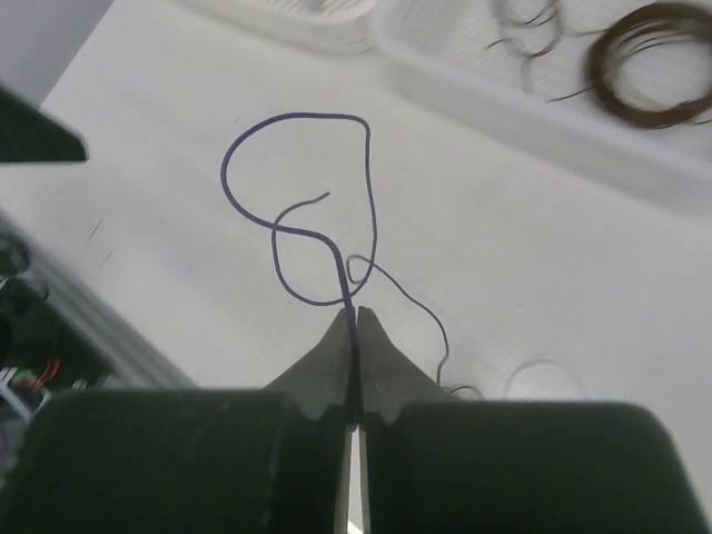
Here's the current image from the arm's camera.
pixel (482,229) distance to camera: 17 in.
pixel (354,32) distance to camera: 18 in.
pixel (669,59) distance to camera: 17 in.
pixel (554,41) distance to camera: 18 in.
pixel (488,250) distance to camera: 17 in.
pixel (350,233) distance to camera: 18 in.
